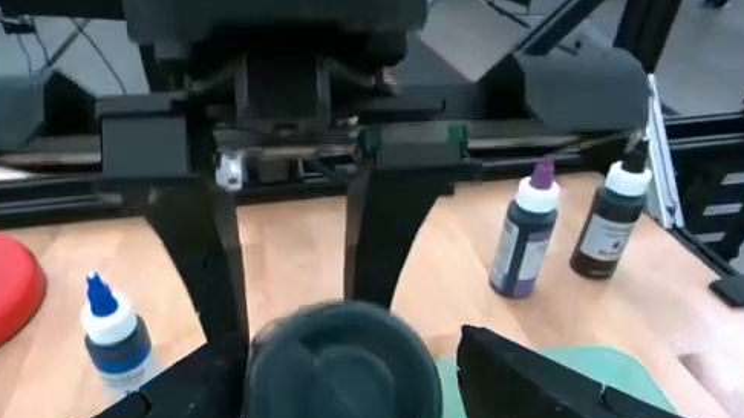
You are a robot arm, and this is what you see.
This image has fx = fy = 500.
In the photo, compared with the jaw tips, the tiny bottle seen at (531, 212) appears higher.
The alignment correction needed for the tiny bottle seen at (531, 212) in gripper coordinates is 16.0 cm right and 4.1 cm down.
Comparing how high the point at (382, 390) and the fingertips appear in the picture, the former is lower.
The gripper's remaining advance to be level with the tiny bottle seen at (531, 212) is 26.1 cm.
